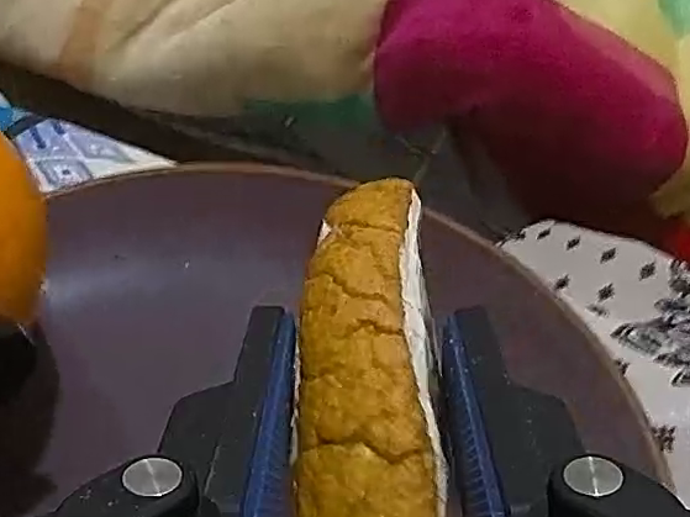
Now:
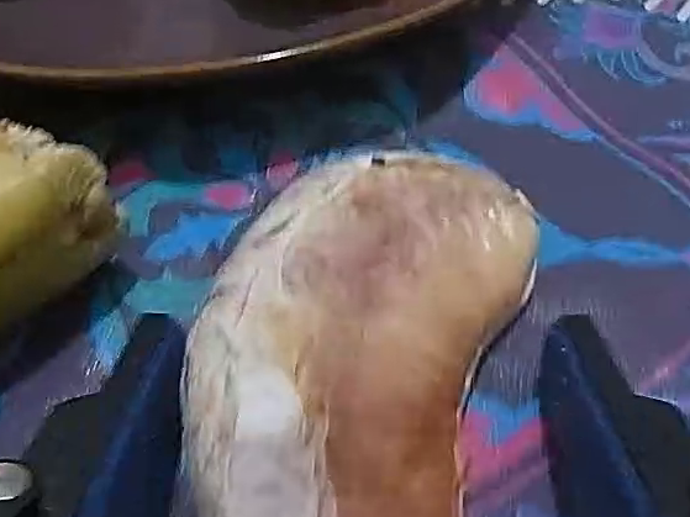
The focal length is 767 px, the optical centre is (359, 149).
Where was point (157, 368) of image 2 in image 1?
on the gripper
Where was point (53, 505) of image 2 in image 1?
on the gripper
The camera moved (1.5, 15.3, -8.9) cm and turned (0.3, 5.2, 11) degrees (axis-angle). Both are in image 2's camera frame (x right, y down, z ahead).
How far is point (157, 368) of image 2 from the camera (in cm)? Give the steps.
In image 1: it moves with the camera, so can't triangulate
Depth ≈ 9.9 cm
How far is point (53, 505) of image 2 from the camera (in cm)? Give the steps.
In image 1: it moves with the camera, so can't triangulate
Depth ≈ 7.0 cm
